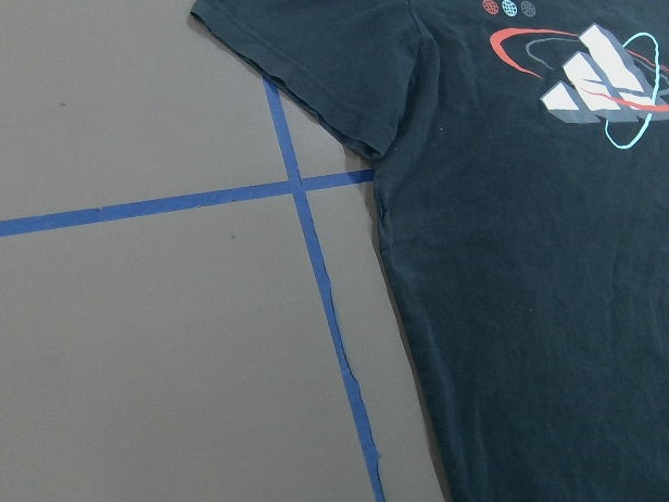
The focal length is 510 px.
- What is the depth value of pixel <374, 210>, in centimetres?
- Pixel <374, 210> sits about 38.1 centimetres away.
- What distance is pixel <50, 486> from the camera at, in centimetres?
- The camera is 27.2 centimetres from pixel <50, 486>.
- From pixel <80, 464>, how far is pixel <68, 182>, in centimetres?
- approx 16.9 centimetres
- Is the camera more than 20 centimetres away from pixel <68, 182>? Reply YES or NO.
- YES
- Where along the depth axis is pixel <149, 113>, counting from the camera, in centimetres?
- Looks like 34.9 centimetres.
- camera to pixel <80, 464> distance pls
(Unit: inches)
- Somewhere near 11.0 inches.
